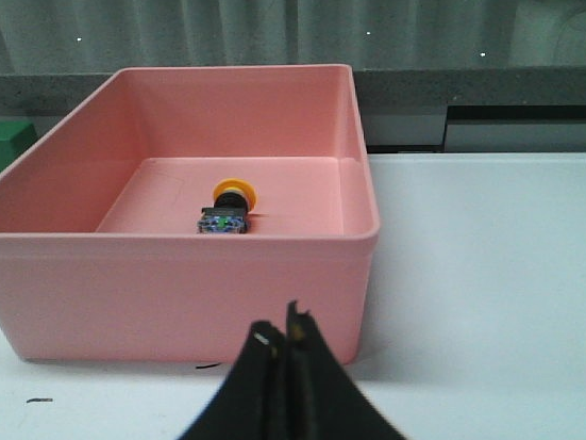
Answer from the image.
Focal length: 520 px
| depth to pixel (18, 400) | 30 centimeters |
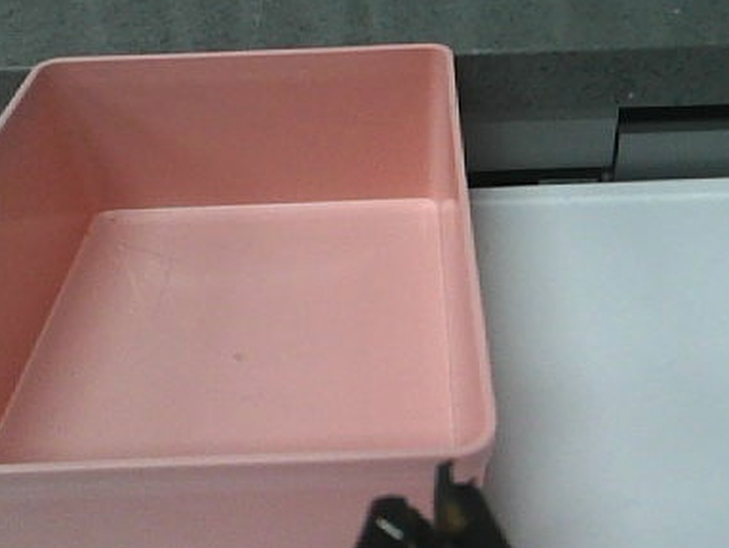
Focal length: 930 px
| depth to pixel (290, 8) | 62 centimeters |
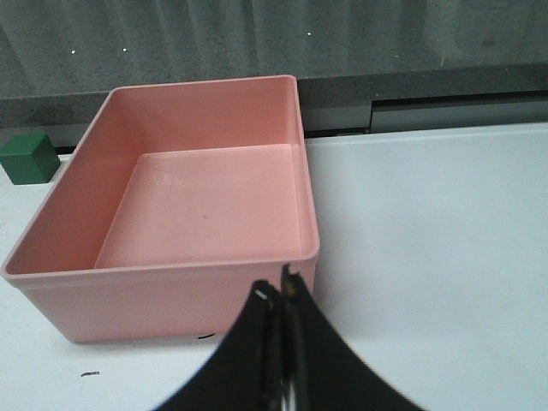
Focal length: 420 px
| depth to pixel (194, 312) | 35 centimeters |
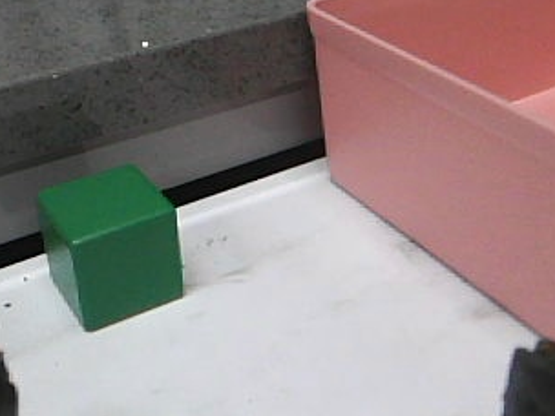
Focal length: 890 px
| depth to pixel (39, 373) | 37 centimeters |
